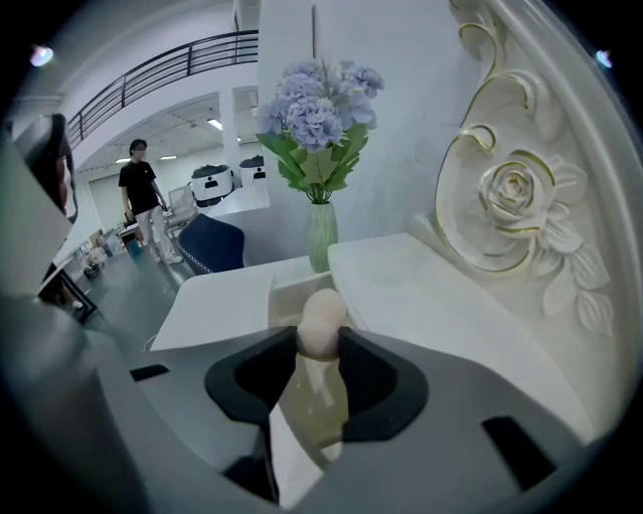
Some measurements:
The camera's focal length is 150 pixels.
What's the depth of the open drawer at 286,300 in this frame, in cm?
16.7 centimetres
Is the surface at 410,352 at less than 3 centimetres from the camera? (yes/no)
no
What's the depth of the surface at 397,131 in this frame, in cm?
19.9 centimetres
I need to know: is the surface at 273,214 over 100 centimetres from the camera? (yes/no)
no
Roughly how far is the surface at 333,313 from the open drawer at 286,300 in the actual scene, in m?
0.076 metres
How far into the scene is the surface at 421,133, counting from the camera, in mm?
163 millimetres
